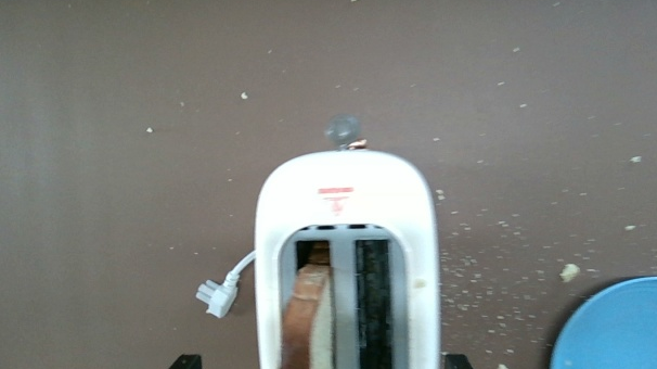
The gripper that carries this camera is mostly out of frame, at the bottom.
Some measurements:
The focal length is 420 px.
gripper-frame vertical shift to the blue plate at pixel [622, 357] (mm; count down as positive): 118
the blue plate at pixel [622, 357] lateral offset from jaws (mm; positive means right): 291
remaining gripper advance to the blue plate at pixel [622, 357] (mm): 256
